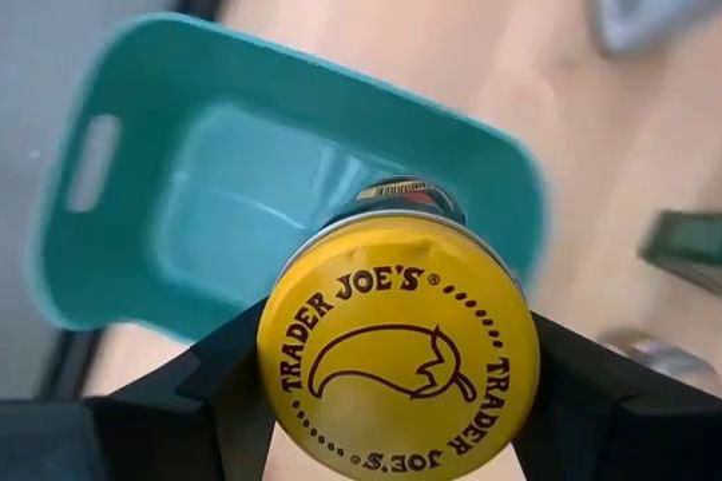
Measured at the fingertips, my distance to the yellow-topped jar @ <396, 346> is 4 cm.
